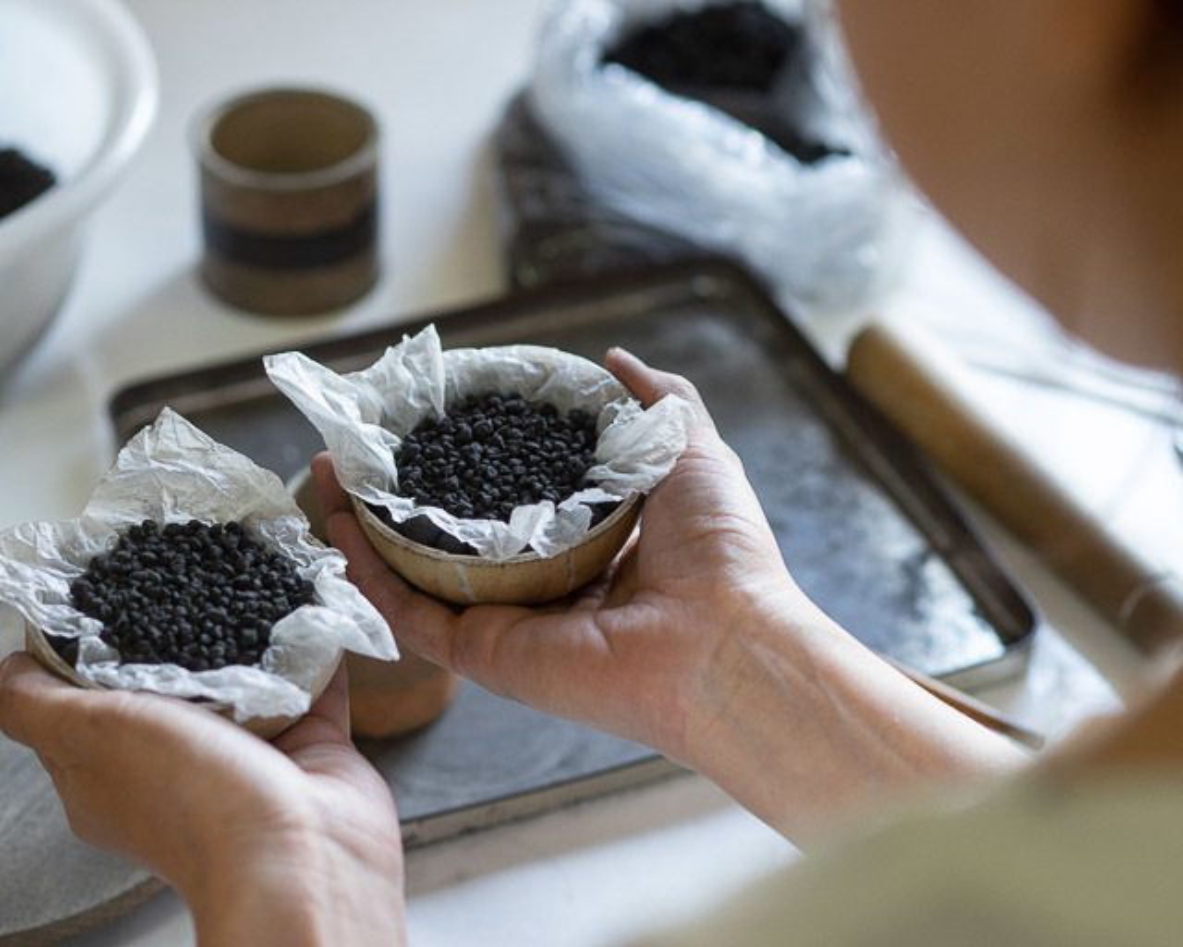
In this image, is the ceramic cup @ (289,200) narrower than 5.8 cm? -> no
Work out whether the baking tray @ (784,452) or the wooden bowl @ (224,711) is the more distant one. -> the baking tray
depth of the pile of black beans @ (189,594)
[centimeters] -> 68.2 cm
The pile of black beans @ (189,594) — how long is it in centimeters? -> 8.0 cm
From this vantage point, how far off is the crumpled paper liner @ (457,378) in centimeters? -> 75.1 cm
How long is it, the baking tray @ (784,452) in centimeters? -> 36.8 cm
